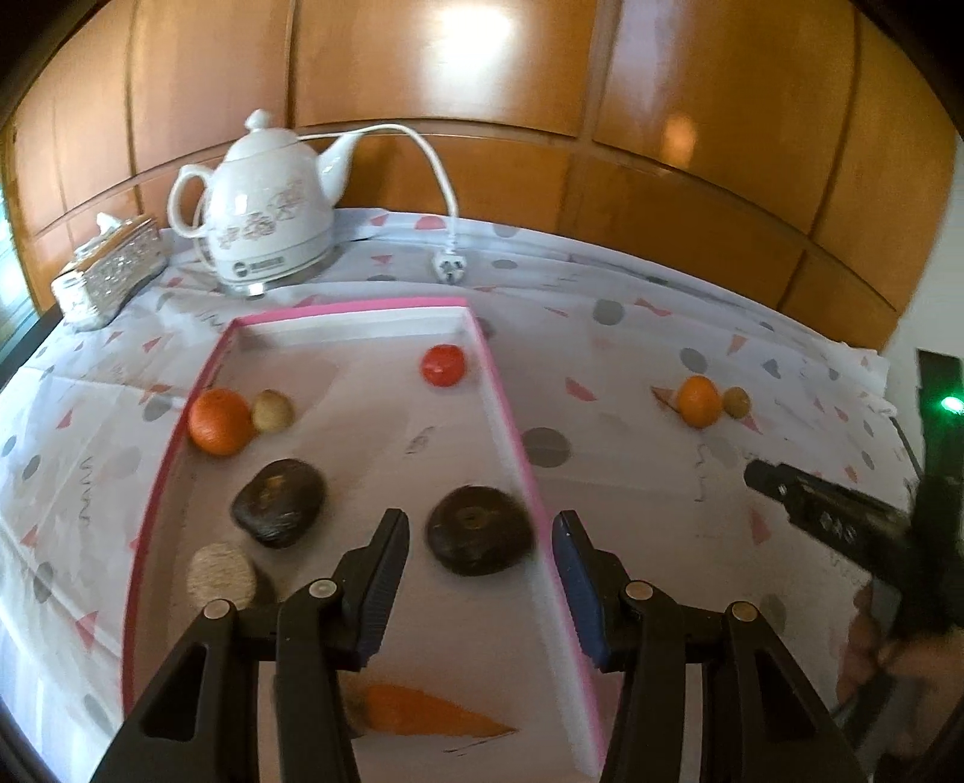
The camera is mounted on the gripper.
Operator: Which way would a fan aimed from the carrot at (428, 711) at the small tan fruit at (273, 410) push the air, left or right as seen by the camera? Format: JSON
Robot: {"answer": "left"}
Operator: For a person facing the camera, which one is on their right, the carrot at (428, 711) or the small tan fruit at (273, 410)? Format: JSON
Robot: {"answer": "the small tan fruit"}
